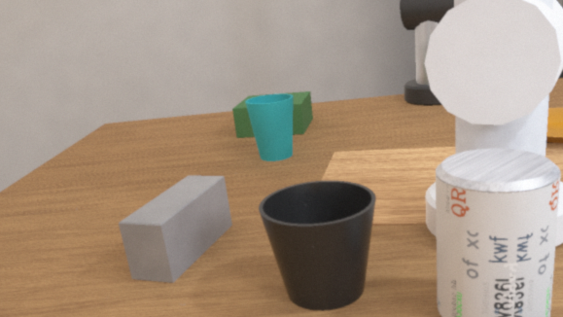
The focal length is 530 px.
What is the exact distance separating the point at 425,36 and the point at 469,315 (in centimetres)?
72.7

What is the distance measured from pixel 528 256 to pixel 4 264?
0.482m

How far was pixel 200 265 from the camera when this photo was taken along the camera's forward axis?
47.9 cm

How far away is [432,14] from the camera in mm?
938

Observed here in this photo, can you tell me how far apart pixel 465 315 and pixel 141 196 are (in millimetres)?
460

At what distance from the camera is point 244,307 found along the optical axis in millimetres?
404

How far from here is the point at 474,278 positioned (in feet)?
1.044

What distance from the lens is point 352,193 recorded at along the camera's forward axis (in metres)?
0.419

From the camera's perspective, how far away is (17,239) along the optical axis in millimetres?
591

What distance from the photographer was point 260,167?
29.03 inches

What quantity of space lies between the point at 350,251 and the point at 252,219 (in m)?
0.215

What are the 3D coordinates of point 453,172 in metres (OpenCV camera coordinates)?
(0.106, 0.009, 0.321)

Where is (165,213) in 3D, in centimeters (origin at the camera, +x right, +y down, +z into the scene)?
(-10.0, 4.8, 45.9)

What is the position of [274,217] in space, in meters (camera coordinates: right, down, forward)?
(-0.005, 0.047, 0.415)

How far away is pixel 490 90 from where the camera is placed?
1.306ft

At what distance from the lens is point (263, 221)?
38.0 centimetres
